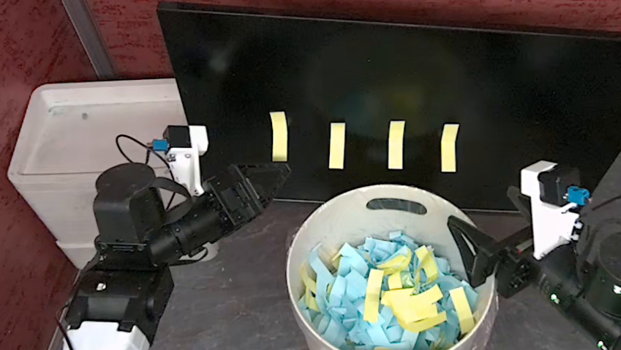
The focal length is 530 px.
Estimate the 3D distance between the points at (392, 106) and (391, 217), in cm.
24.0
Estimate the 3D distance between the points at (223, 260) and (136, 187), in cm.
51.4
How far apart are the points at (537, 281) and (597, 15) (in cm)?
71.6
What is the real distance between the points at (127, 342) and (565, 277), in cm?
44.2
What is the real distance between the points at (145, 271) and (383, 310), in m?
0.310
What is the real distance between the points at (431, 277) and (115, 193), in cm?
43.0
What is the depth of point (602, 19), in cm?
105.1
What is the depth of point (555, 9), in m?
1.025
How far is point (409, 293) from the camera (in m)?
0.714
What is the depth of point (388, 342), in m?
0.702
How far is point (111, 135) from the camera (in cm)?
63.4
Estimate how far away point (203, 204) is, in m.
0.617
